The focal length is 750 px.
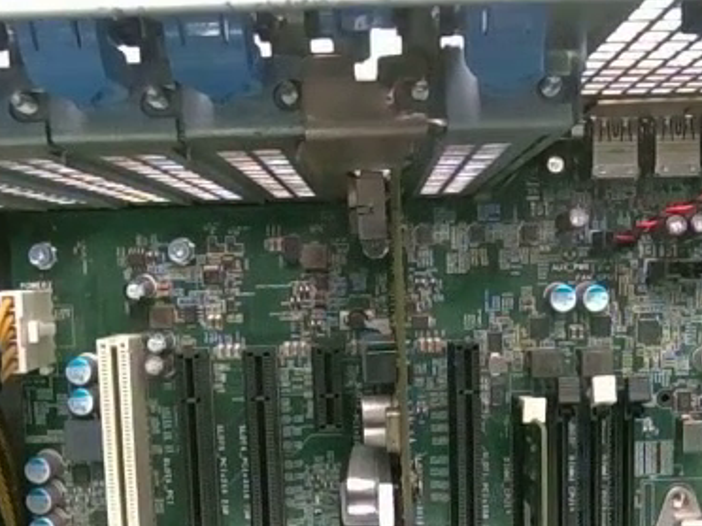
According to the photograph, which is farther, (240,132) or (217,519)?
(217,519)

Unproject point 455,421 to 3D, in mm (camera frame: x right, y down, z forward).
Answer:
(32, 48, 222)

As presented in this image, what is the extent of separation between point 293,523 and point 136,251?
3.78 inches

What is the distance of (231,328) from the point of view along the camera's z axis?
22.7cm

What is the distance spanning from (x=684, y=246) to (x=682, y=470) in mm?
70

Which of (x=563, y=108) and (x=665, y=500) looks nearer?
(x=563, y=108)

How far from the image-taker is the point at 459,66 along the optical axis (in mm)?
116

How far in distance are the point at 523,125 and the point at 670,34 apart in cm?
4.8

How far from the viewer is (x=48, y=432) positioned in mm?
228

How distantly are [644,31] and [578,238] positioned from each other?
93 mm

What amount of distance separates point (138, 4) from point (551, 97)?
65 millimetres

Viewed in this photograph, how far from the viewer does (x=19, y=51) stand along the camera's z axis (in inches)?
4.61

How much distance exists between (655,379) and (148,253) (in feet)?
0.524

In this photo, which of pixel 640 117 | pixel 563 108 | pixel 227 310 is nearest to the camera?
pixel 563 108

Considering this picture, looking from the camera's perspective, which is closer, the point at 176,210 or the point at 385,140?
the point at 385,140

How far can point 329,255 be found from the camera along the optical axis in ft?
0.744

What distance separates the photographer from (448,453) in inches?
8.76

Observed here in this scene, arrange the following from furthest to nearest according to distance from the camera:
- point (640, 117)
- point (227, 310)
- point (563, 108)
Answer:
point (227, 310) > point (640, 117) > point (563, 108)

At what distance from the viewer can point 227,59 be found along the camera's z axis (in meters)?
0.106

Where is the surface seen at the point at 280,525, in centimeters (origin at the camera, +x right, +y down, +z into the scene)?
(-2.2, 8.1, 22.5)

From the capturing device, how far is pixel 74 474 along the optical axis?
0.227 meters

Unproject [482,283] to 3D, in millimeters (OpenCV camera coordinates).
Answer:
(40, 6, 225)

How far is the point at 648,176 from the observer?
219mm
